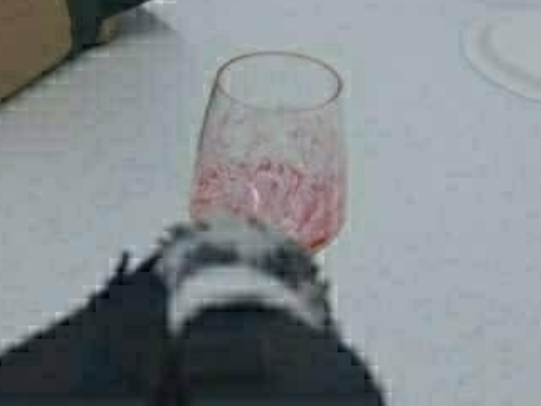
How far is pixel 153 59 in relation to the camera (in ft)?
3.272

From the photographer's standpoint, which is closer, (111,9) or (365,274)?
(365,274)

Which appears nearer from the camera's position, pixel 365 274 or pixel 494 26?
pixel 365 274

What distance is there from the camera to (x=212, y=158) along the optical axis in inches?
20.62

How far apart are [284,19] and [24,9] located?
28.9cm

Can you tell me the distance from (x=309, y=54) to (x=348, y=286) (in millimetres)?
341

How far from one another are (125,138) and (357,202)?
0.202 meters

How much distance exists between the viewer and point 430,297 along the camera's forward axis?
0.732 metres

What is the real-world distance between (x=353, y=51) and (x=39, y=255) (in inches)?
16.18

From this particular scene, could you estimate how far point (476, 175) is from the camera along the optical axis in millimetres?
861

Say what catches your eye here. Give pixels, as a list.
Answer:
- cloth [242,269]

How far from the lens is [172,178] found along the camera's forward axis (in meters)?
0.836

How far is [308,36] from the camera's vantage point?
3.447ft

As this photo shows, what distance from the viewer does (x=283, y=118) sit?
500 millimetres

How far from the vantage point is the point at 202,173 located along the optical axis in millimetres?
536

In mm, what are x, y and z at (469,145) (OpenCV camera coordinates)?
(163, -48, 897)

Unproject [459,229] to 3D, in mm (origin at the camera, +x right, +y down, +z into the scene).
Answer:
(138, 19, 800)
